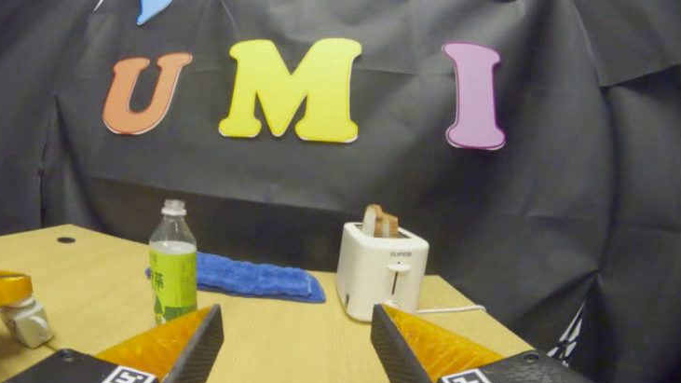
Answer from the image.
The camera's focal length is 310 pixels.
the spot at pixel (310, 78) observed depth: 71.3 cm
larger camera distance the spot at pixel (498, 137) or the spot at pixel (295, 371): the spot at pixel (498, 137)
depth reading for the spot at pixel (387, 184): 69.1 cm
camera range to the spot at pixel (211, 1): 75.8 cm
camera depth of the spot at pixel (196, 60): 75.7 cm
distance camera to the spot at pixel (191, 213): 73.4 cm
